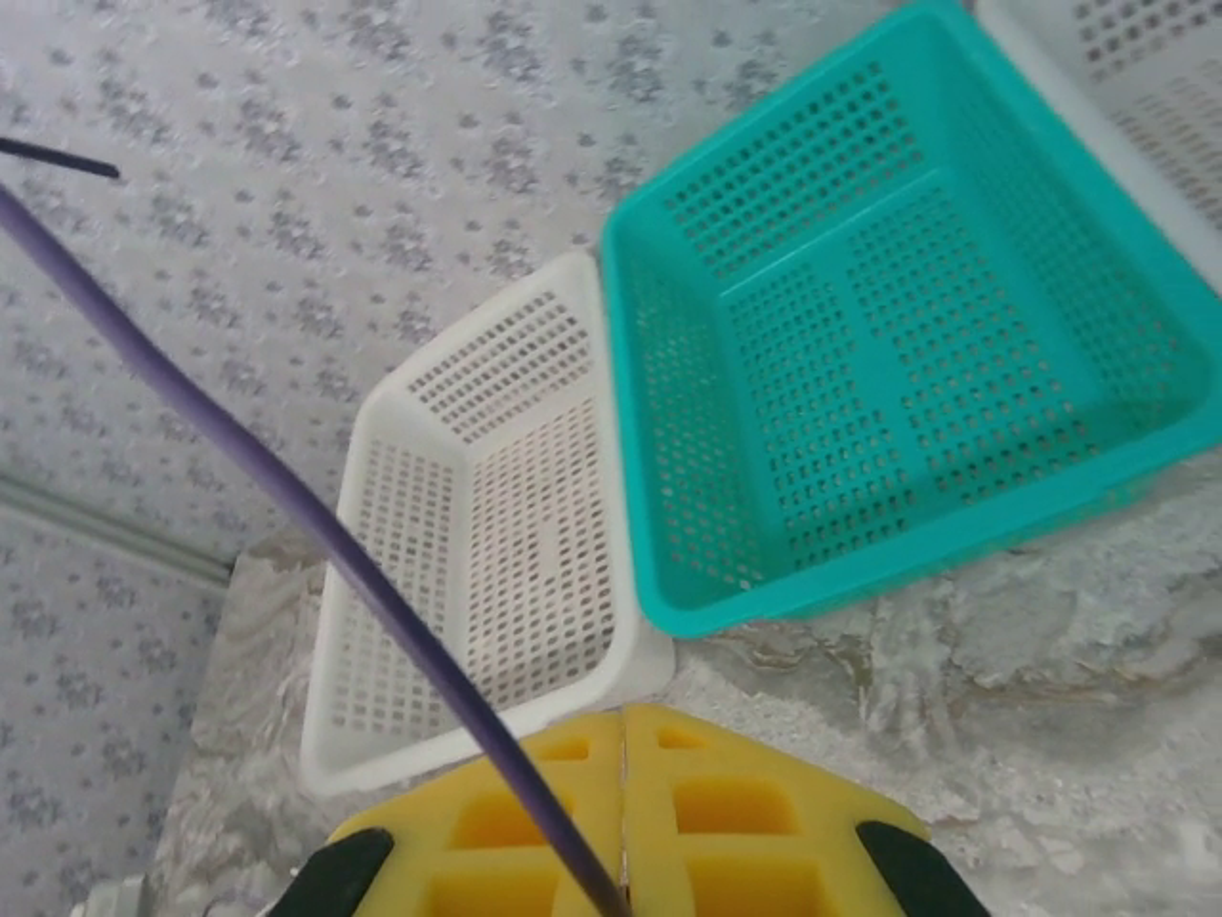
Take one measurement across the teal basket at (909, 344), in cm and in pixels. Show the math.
Actual size ≈ 26.5 cm
Edges: (628, 512), (1116, 187)
Size in the image = sqrt((1116 - 628)^2 + (512 - 187)^2) = 586 px
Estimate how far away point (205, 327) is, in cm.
65.9
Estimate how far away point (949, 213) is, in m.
0.491
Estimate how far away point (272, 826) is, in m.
0.626
